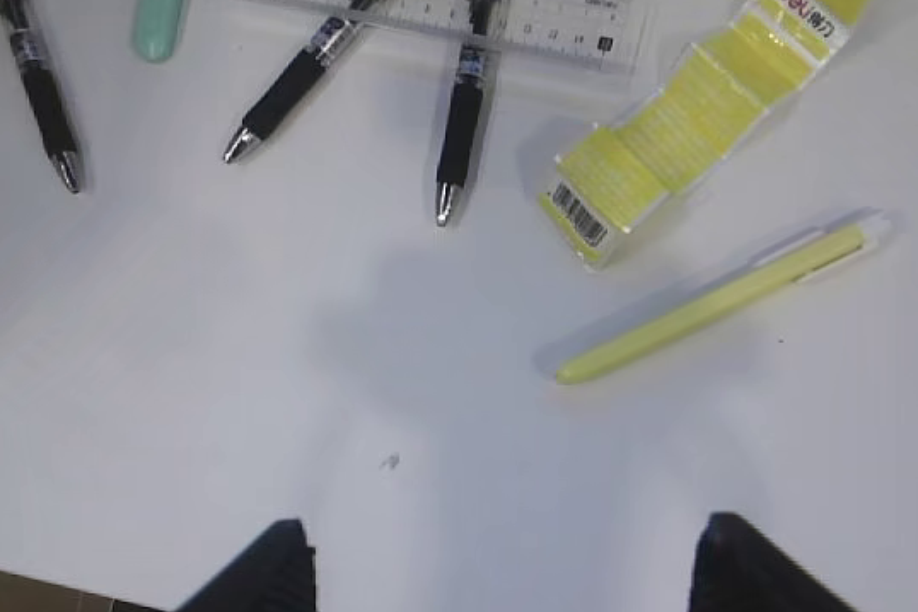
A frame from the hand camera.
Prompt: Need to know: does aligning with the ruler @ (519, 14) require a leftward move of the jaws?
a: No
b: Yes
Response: a: No

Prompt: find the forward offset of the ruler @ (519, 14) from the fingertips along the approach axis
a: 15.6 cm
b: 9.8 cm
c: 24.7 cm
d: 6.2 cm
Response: c: 24.7 cm

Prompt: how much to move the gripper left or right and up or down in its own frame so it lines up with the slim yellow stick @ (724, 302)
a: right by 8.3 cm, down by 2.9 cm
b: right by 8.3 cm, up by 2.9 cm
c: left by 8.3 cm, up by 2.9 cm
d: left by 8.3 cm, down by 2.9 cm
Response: a: right by 8.3 cm, down by 2.9 cm

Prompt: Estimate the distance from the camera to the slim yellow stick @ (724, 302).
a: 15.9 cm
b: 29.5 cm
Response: b: 29.5 cm

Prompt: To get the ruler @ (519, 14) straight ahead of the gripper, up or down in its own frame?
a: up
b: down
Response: a: up

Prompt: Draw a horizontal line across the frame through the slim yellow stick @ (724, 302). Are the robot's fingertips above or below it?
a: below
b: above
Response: a: below

